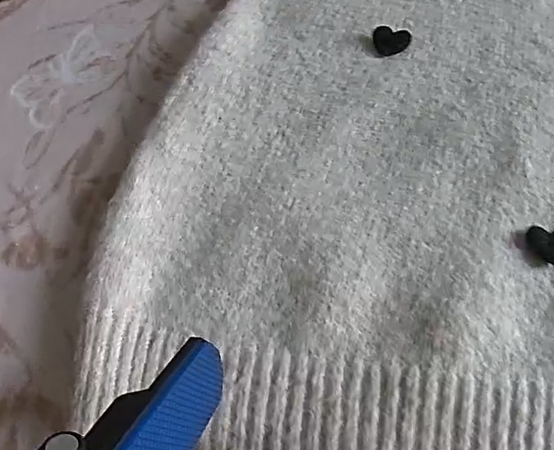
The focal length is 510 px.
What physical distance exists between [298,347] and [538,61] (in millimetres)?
168

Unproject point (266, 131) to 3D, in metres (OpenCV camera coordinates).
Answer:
(-0.005, -0.037, 0.199)

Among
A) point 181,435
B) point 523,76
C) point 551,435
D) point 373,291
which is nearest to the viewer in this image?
point 181,435

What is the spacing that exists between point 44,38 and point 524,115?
0.883ft

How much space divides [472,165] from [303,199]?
6.4cm

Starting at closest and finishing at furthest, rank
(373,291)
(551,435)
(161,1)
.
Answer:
1. (551,435)
2. (373,291)
3. (161,1)

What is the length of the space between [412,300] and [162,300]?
8.1cm

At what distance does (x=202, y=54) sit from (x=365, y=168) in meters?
0.093

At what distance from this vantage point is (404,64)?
210 mm

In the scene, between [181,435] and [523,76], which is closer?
[181,435]

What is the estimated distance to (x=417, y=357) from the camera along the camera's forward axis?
0.141 m

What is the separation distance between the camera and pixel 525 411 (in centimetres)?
12.6

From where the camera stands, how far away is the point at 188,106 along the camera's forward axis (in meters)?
0.204

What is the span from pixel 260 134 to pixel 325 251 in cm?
6.0

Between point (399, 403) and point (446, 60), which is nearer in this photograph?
point (399, 403)

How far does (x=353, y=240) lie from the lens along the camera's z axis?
16.7 centimetres

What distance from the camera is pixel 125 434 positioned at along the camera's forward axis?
0.262 ft

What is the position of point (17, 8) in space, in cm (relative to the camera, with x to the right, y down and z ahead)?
(-19.2, -13.9, 29.6)

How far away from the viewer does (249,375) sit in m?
0.147

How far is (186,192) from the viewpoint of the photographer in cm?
18.6

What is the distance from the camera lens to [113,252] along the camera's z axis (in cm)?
16.8

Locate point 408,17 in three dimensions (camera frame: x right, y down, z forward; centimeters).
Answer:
(6.1, -10.2, 22.7)

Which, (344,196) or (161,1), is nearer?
(344,196)
